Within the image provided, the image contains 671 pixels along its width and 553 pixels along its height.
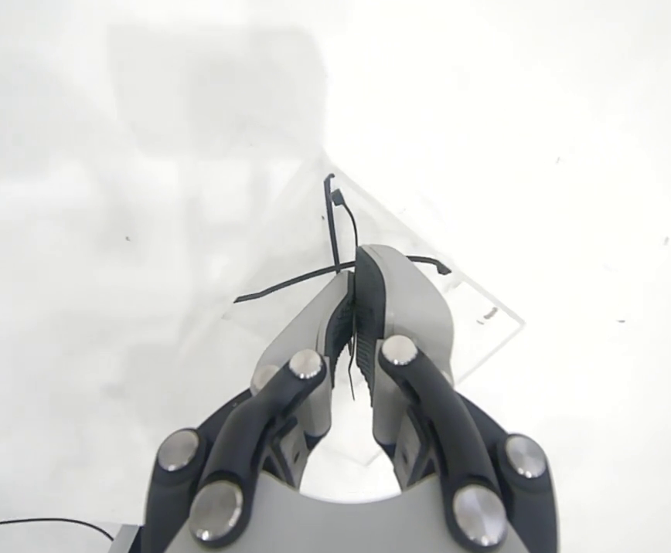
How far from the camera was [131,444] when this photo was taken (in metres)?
0.195

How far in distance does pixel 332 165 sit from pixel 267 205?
0.031 metres

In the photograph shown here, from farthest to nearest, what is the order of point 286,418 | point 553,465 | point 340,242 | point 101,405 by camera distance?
point 553,465
point 101,405
point 340,242
point 286,418

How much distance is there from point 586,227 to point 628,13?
82mm

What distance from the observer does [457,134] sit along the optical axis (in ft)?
0.433

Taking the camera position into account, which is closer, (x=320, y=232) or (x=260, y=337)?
(x=320, y=232)

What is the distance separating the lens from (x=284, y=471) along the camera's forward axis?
0.250ft

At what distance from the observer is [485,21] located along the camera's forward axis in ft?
0.379

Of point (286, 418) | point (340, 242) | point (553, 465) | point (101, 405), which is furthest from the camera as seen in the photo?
point (553, 465)

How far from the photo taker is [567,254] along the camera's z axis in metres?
0.160

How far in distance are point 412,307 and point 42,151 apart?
14.0 centimetres

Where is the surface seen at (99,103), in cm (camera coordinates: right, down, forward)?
(-8.1, -6.0, 12.1)

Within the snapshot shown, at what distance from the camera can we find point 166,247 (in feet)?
0.477

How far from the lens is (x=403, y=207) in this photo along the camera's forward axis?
144mm

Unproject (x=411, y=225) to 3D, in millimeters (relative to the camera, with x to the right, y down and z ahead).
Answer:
(34, -22, 148)

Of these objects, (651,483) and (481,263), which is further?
(651,483)

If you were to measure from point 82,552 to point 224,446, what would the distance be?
1.841 metres

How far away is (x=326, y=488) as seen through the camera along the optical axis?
226 mm

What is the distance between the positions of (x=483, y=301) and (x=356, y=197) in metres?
0.084

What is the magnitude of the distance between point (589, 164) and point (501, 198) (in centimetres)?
3.9

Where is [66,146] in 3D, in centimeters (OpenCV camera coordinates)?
(-9.5, -4.7, 12.6)

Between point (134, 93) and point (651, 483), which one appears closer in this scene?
point (134, 93)

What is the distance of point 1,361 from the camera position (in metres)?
0.165
